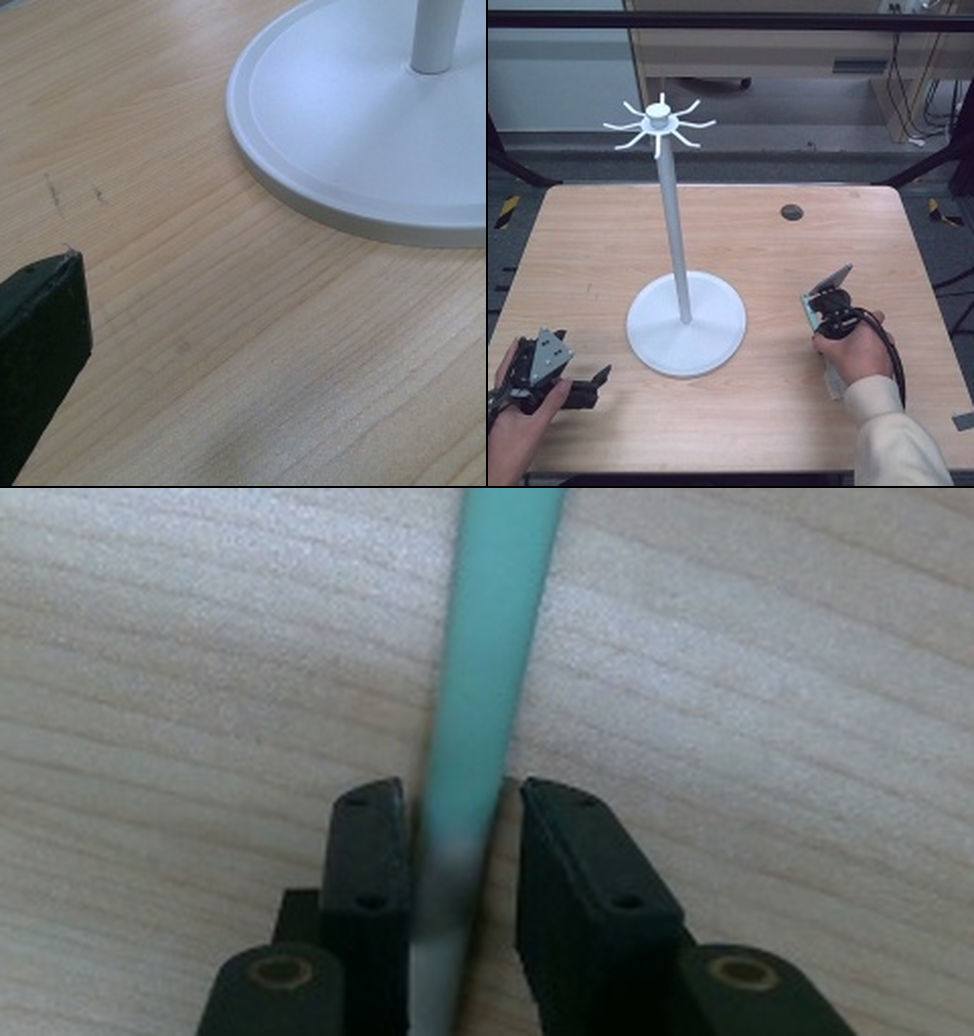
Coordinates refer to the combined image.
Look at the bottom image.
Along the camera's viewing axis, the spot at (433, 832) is 3.8 in out.
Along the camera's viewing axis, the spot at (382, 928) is 2.8 in out.
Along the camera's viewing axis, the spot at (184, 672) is 4.2 in out.
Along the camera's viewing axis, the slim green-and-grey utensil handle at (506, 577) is 4.1 in out.
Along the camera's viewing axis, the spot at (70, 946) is 4.3 in out.
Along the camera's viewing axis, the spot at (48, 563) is 4.1 in out.
